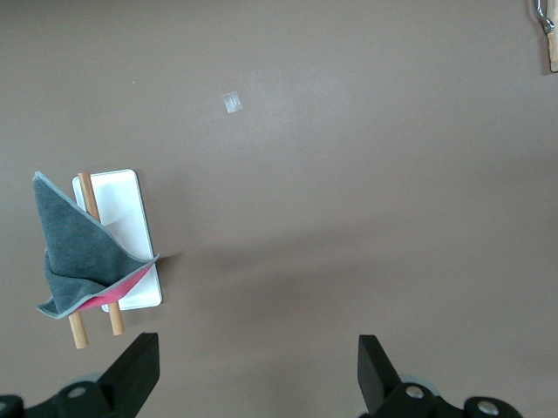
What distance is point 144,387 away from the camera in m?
0.135

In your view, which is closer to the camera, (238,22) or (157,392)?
(238,22)

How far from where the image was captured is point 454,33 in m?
0.530

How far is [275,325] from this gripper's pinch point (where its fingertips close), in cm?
45.7

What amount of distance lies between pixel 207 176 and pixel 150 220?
12.4 centimetres

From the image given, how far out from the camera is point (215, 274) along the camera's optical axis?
587 millimetres

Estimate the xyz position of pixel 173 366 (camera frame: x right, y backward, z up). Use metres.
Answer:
(-0.197, -0.612, -0.280)

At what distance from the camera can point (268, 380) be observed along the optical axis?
616 mm

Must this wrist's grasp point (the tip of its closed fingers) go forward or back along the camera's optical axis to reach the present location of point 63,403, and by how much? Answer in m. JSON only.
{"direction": "back", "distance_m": 0.067}

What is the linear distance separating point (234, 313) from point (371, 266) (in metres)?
0.255

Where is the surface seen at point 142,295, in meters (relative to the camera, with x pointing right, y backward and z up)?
(-0.243, -0.587, -0.145)

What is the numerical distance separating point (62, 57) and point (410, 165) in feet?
1.936

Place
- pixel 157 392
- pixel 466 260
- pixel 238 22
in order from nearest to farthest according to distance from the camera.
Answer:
pixel 238 22 < pixel 466 260 < pixel 157 392

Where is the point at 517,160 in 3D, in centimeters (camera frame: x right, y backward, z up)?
(39.2, -55.7, 8.7)

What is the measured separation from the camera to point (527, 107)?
545 mm

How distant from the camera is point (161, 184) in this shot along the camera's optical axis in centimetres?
56.5

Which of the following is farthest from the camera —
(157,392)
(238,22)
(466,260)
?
(157,392)

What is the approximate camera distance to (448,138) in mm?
553

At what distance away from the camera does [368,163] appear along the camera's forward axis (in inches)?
22.01

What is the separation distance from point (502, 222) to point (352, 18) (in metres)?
0.420

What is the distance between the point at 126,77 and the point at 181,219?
246 mm

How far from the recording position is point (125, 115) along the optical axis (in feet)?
1.800

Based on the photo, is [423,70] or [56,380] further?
[56,380]

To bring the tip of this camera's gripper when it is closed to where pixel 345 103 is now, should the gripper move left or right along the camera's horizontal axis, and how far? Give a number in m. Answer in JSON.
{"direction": "right", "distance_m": 0.114}

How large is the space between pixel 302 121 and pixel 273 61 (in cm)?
10.5

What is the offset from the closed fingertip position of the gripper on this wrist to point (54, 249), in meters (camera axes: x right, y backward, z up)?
(-0.292, -0.281, 0.013)

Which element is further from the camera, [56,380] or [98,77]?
[56,380]
